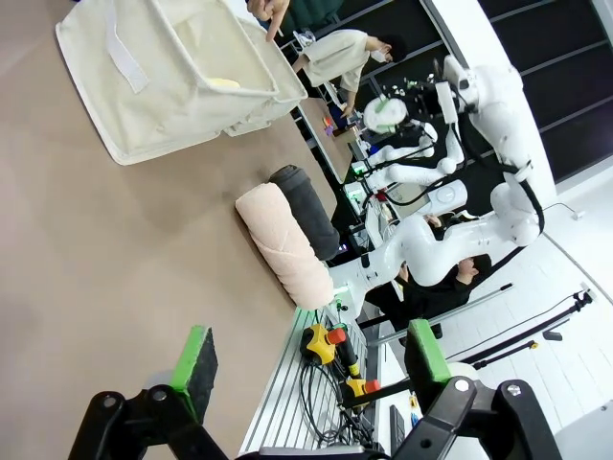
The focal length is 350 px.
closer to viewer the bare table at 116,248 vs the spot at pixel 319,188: The bare table at 116,248.
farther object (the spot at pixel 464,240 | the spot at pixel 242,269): The spot at pixel 464,240.
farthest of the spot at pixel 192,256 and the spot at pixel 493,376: The spot at pixel 493,376.
